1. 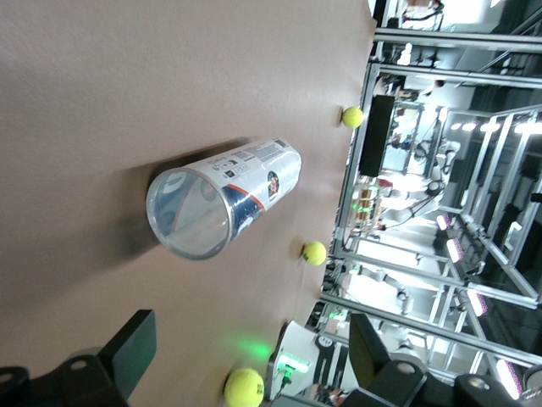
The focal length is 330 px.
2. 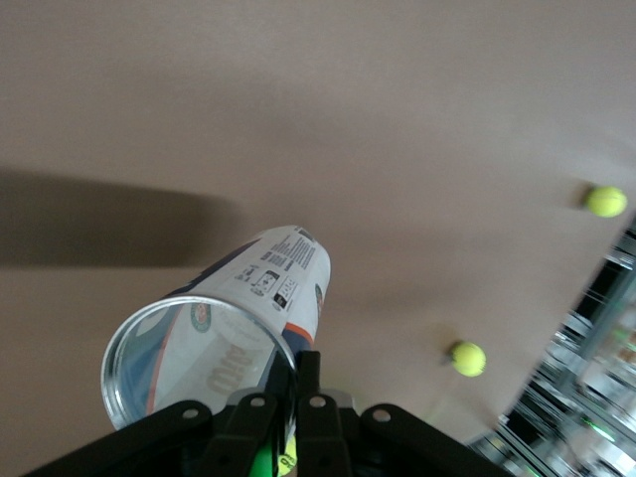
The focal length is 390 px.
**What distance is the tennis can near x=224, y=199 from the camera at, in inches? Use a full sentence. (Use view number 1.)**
From the lens, the tennis can near x=224, y=199 is about 9.8 inches away.

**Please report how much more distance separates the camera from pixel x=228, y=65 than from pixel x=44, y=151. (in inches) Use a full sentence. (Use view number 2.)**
The depth gap between pixel x=44, y=151 and the farther pixel x=228, y=65 is 1.7 inches.

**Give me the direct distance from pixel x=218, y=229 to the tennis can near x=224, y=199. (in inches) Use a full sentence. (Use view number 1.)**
distance from pixel x=218, y=229 to the tennis can near x=224, y=199 is roughly 1.0 inches

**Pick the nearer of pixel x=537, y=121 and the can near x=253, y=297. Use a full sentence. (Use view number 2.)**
Of pixel x=537, y=121 and the can near x=253, y=297, nearest the camera position is the can near x=253, y=297.

